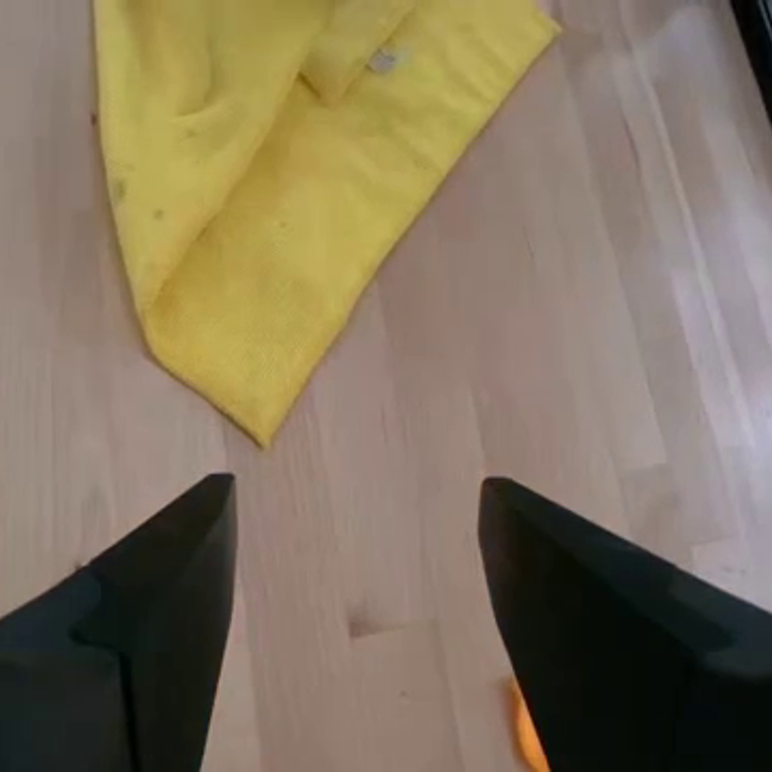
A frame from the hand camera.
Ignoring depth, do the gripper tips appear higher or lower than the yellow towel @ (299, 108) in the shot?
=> lower
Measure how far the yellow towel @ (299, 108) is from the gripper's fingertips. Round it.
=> 12 inches
